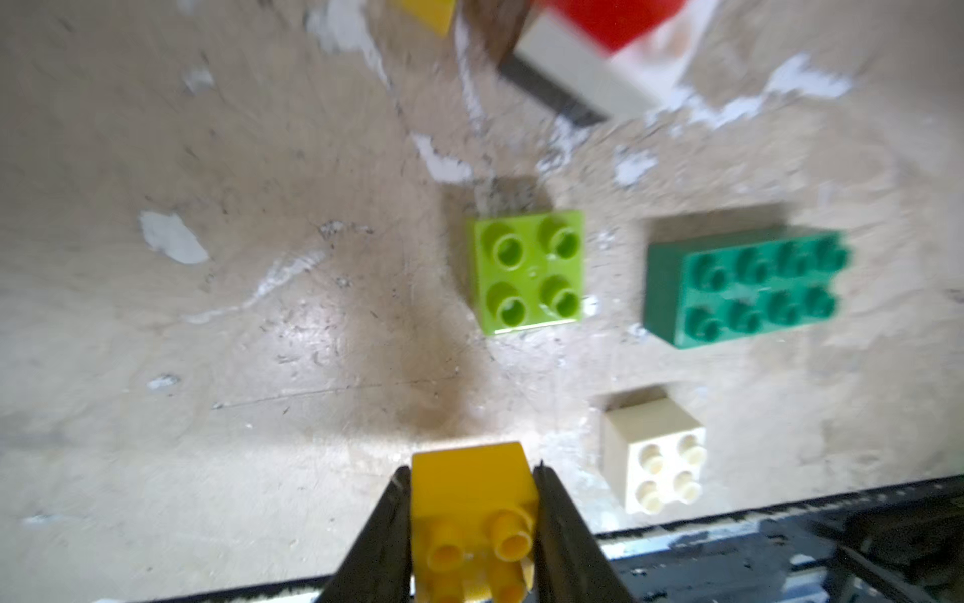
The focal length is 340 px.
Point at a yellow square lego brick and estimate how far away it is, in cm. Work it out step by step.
Position in the image: (473, 486)
Edges: (411, 522), (535, 522)
Apparent span = 535 - 411 = 124 px
True span ≈ 2.8 cm
Distance from the camera = focal length * true span / apparent span = 340 * 2.8 / 124 = 7.7 cm
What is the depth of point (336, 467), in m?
0.124
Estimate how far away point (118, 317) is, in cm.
9.7
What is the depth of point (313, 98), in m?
0.092
